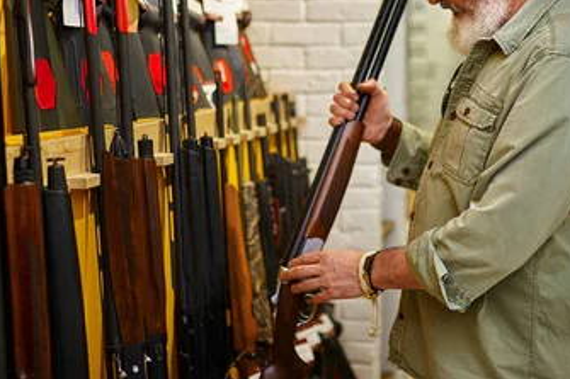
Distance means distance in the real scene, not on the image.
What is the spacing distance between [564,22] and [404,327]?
2.38ft

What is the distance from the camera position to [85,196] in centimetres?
193

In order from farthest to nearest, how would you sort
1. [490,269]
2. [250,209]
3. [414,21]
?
[414,21]
[250,209]
[490,269]

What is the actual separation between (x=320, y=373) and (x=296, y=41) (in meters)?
1.16

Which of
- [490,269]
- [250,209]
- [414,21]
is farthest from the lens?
[414,21]

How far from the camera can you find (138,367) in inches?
74.3

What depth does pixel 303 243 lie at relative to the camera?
2091 mm

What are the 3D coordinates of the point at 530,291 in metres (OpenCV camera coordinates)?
(0.48, 0.20, 1.82)

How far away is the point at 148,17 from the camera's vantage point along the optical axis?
2.35 metres

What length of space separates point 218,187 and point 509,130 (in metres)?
0.82

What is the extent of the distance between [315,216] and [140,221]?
421 mm

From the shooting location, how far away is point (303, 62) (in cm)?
332

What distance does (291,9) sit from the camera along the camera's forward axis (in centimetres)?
331

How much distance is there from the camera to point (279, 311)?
2034 millimetres

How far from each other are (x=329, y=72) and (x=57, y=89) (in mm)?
1535

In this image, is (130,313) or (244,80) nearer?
(130,313)

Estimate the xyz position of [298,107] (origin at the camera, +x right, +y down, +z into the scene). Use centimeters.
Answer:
(5, -29, 337)

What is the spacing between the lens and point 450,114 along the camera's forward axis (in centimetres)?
201

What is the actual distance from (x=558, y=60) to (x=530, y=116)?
13 cm

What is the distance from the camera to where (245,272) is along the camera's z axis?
2.50m

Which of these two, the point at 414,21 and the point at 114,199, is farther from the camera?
the point at 414,21

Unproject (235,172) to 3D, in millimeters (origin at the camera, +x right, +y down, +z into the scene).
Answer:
(-142, -50, 2746)

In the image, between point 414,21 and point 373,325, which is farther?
point 414,21
